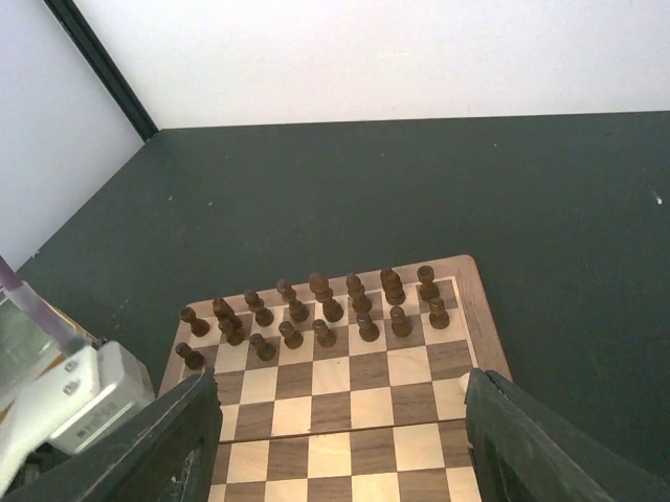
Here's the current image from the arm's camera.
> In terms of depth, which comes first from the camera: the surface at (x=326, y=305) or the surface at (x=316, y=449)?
surface at (x=316, y=449)
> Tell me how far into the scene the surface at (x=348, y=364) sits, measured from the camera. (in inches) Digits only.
12.8
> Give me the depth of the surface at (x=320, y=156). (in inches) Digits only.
22.9
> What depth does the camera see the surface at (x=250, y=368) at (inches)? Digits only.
13.7
